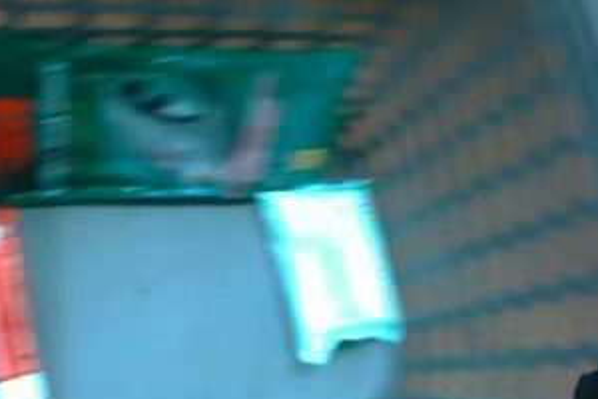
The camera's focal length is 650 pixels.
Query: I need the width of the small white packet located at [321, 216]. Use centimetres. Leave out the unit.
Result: 7.8
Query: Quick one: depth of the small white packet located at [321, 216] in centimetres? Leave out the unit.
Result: 47.7
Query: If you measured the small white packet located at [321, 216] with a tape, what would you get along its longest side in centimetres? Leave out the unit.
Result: 11.3
